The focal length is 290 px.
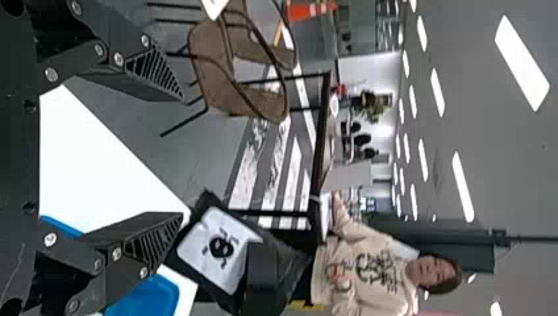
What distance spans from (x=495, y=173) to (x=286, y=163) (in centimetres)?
275.9

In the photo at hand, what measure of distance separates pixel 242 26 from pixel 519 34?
3.032 meters

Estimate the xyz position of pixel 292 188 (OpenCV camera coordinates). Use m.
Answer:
(0.212, 0.505, 4.495)

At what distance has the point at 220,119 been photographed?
2434mm

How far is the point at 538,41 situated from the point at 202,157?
3.237 meters

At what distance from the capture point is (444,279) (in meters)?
1.387

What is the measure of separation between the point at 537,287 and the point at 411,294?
2454 millimetres

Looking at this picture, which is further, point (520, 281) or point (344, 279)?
point (520, 281)

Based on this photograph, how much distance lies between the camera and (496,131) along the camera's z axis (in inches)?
141.19

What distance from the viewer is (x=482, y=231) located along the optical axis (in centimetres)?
164.7

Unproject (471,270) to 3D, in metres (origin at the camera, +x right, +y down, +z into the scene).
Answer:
(1.101, 0.651, 1.613)

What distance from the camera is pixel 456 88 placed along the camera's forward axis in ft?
16.601

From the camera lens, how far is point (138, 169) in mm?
554

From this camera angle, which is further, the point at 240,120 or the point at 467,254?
the point at 240,120

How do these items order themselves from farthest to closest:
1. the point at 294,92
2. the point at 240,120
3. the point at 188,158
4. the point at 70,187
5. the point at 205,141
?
1. the point at 294,92
2. the point at 240,120
3. the point at 205,141
4. the point at 188,158
5. the point at 70,187

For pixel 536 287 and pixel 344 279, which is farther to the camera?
pixel 536 287

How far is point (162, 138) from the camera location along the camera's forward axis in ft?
5.657

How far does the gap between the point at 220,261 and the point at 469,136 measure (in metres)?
5.230

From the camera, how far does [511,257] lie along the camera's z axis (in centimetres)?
321.4

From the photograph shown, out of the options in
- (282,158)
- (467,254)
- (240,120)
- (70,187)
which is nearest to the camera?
(70,187)

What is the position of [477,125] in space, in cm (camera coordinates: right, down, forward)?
(293.9, -46.4, 419.6)

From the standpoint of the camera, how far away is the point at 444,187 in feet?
19.481

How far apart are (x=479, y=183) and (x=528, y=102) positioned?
5.369 feet
